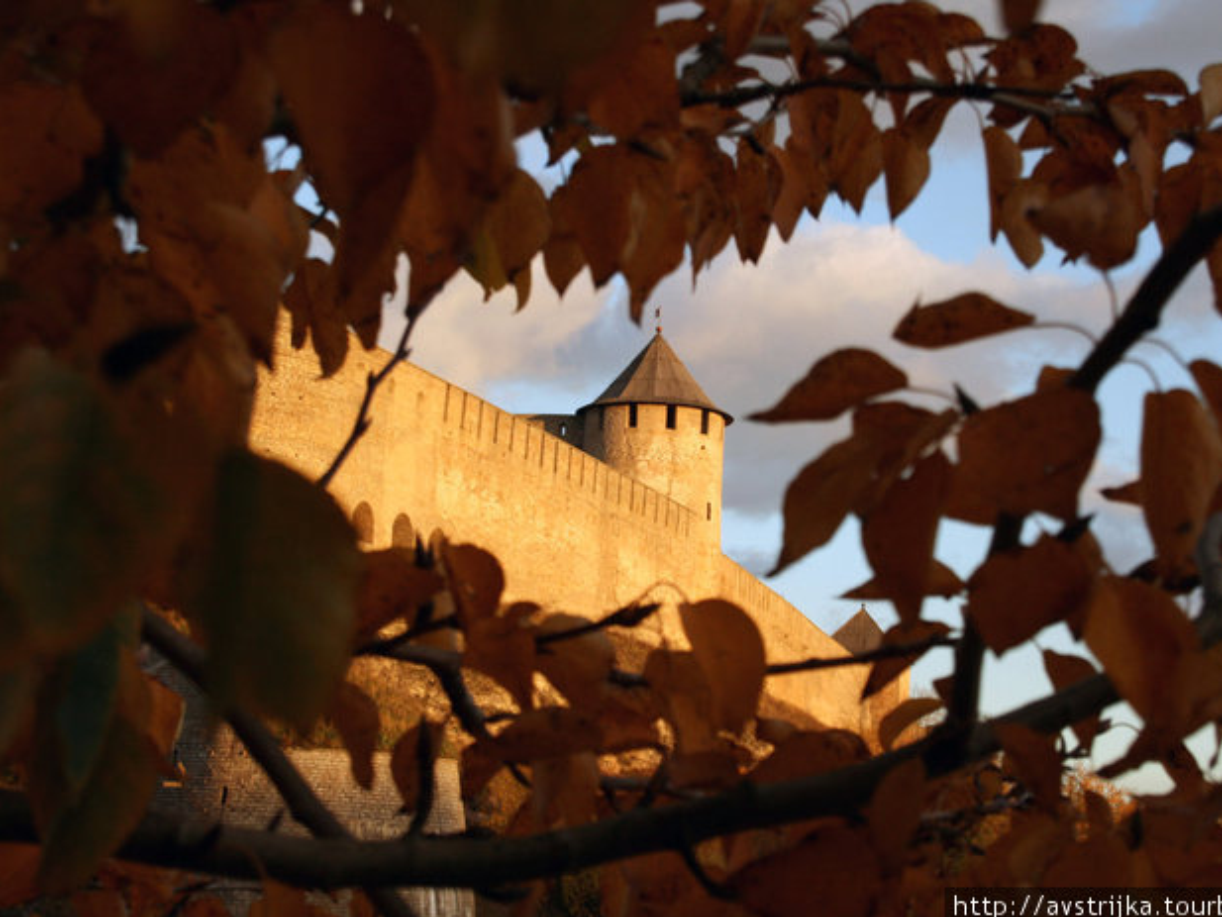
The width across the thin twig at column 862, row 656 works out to 0.3 centimetres.
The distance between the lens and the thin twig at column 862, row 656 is 59.7 centimetres.
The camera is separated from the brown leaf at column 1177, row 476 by 57.3 centimetres.
